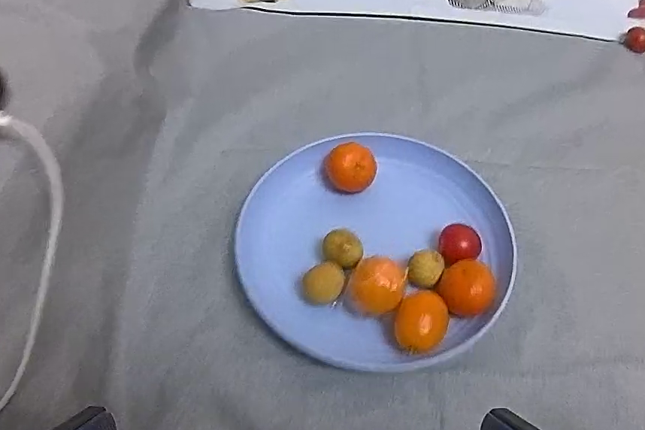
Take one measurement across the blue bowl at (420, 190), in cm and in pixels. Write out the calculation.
Real size ≈ 19.6 cm
Opposite edges: (234, 252), (516, 252)
Size in pixels = 516 - 234 = 282 px
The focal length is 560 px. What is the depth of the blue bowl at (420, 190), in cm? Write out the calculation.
Depth = focal length × real size / size in pixels = 560 × 19.6 / 282 = 38.9 cm
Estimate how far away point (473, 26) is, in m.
0.54
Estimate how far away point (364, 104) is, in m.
0.48
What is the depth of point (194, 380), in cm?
35.9
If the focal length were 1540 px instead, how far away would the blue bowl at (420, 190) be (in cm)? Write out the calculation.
Depth = focal length × real size / size in pixels = 1540 × 19.6 / 282 = 107.0 cm
